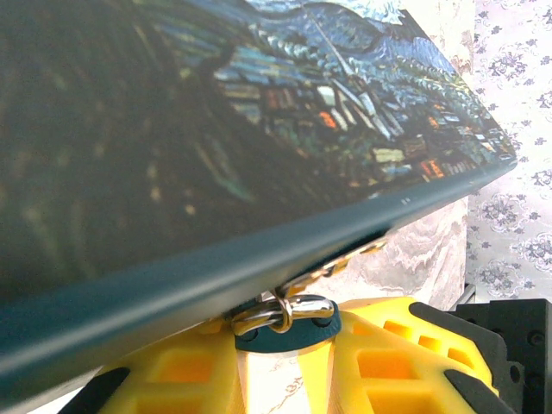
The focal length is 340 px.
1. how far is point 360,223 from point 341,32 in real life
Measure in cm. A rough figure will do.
6 cm or so.
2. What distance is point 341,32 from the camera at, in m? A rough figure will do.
Its depth is about 0.09 m.
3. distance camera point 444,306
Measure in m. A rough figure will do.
It's 0.49 m away.
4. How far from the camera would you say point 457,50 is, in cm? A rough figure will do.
Estimated at 44 cm.
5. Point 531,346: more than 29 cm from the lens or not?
No.
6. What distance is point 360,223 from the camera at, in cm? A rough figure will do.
I'd estimate 6 cm.
